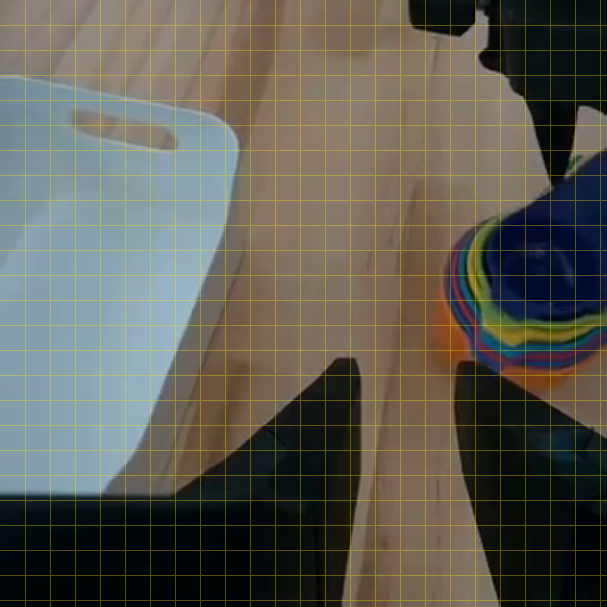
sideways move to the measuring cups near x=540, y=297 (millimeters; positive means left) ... -69
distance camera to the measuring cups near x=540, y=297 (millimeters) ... 261
